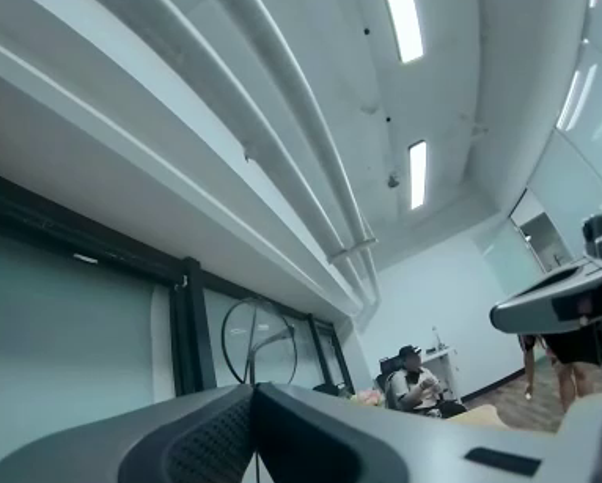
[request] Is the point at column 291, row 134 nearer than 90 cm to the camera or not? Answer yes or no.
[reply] no
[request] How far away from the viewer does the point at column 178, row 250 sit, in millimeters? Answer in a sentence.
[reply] Seen from the camera, the point at column 178, row 250 lies at a depth of 901 mm.
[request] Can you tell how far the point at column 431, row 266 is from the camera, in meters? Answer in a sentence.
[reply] Relative to the camera, the point at column 431, row 266 sits at a depth of 3.911 m.
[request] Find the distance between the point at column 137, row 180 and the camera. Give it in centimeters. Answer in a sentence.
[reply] In this image, the depth of the point at column 137, row 180 is roughly 58.0 cm.
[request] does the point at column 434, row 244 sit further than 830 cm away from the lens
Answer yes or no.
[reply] no
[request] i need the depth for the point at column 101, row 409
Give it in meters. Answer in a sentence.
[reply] The distance from the camera to the point at column 101, row 409 is 0.393 m.
